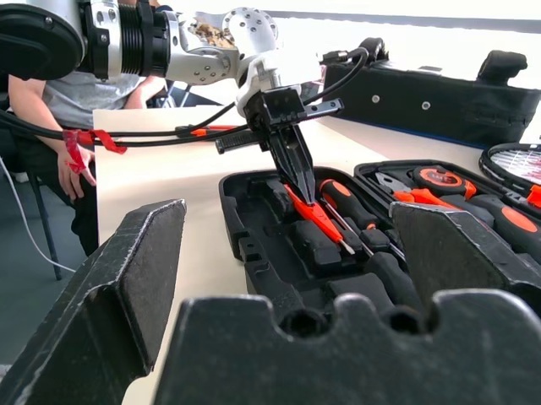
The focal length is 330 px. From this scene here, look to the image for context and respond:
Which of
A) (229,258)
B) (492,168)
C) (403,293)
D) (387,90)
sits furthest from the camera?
(387,90)

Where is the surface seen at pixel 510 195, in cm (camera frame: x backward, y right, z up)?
(-32.9, 24.4, 0.4)

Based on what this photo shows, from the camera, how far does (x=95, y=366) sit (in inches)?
2.36

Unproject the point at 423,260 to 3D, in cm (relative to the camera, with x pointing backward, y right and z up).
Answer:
(-8.5, 4.0, -1.6)

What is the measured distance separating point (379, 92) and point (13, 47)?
500 mm

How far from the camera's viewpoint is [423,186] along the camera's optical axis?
337 mm

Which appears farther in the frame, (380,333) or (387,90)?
(387,90)

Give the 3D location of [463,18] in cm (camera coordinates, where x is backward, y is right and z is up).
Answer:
(-68.8, 41.1, 37.7)

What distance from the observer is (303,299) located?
0.675 ft

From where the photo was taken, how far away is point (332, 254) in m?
0.24

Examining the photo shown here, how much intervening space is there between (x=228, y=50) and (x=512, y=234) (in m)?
0.29

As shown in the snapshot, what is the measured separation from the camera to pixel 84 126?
106.0 centimetres

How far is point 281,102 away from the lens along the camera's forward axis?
0.28 meters

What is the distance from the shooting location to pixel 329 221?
26.9 centimetres

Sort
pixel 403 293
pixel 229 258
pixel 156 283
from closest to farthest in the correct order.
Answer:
pixel 156 283, pixel 403 293, pixel 229 258

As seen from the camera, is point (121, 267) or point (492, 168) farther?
point (492, 168)

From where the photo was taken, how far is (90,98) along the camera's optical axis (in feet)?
3.39

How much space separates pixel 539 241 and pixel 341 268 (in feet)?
0.51

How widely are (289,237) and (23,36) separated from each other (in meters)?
0.24

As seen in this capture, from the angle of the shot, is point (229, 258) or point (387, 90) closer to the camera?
point (229, 258)

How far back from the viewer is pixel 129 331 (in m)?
0.06

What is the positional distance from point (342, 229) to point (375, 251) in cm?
3.5

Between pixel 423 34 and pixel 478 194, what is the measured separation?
59.8cm
